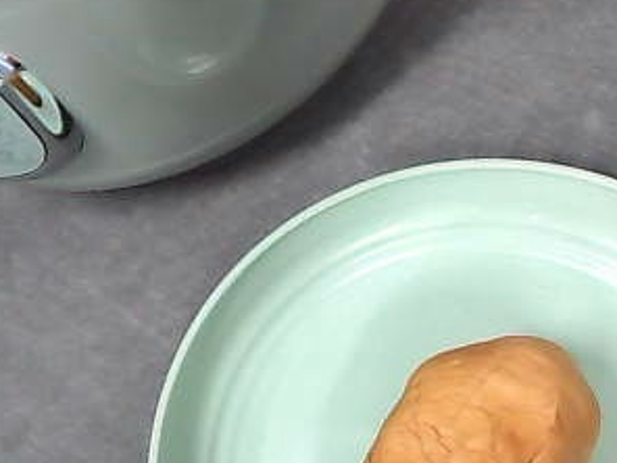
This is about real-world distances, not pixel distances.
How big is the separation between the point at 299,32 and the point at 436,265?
0.090 m

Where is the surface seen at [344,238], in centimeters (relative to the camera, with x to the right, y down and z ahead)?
(1.2, 0.3, 32.7)

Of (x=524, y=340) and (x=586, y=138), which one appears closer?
(x=524, y=340)

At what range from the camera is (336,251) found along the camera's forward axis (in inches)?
12.90

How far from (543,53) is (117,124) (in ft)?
0.519

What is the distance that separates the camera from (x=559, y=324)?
1.028 feet

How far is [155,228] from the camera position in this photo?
1.194ft

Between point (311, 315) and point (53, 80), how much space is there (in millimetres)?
117

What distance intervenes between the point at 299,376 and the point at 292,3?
12.2 centimetres

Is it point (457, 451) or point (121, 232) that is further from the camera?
point (121, 232)

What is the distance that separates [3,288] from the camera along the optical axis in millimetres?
367

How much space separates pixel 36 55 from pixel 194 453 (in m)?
0.136

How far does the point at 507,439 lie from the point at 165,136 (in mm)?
148

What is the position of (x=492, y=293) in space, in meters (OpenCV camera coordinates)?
(0.061, 0.021, 0.321)

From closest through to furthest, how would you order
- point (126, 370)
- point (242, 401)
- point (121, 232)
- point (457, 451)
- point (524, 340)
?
1. point (457, 451)
2. point (524, 340)
3. point (242, 401)
4. point (126, 370)
5. point (121, 232)

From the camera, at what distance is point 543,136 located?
347 mm

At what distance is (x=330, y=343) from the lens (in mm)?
324

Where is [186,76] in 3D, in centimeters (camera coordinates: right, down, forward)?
(-3.8, -4.9, 29.9)

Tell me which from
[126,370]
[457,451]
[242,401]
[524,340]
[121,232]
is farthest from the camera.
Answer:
[121,232]

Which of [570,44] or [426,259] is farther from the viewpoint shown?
[570,44]

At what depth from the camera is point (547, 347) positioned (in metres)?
0.271

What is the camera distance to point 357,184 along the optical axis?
323mm

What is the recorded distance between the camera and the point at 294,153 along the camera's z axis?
1.198 feet
